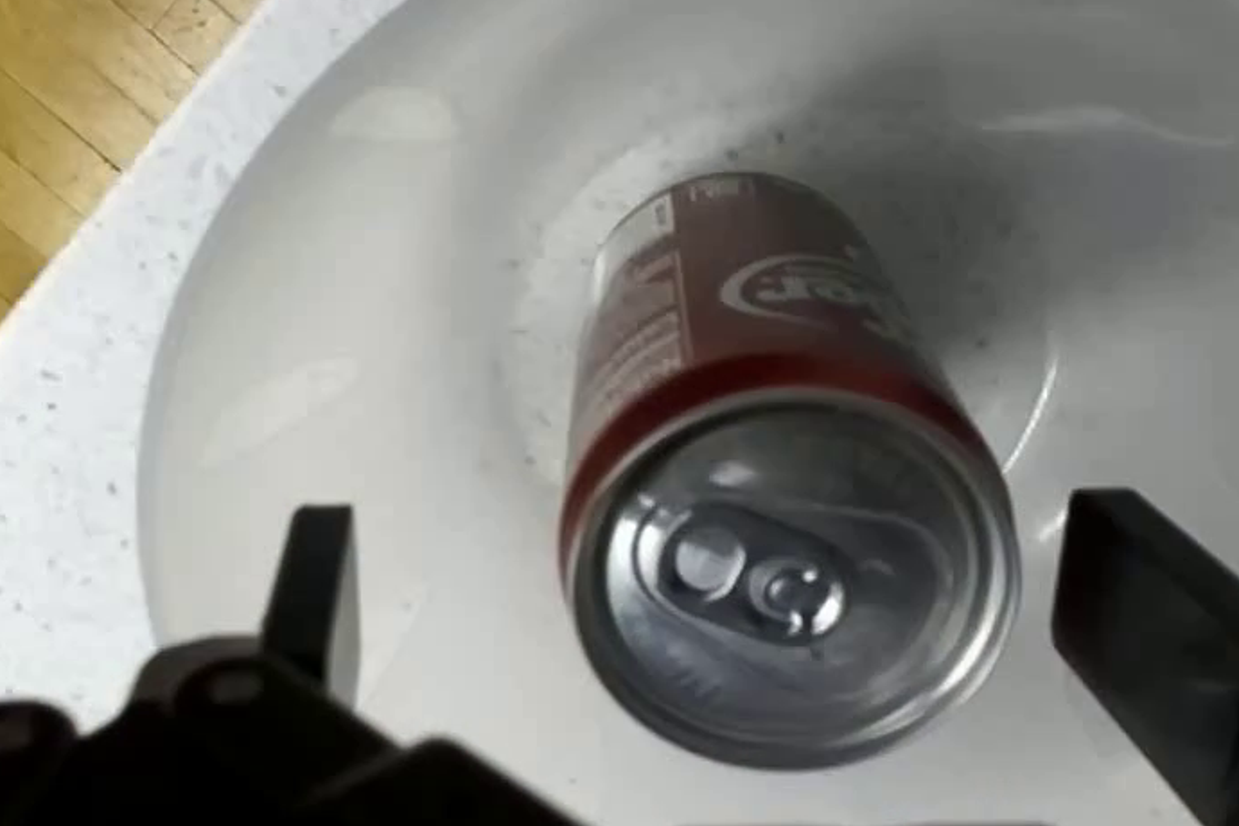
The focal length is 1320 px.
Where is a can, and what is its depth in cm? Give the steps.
Pixel: (789, 530)
Edge pixels: (565, 594), (937, 372)
Size in the image = √((937 - 565)² + (594 - 372)²) = 433 px
Actual size ≈ 5.2 cm
Depth = focal length × actual size / size in the image = 1320 × 5.2 / 433 = 15.9 cm
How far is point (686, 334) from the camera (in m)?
0.170
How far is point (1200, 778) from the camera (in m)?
0.132
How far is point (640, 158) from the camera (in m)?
0.245
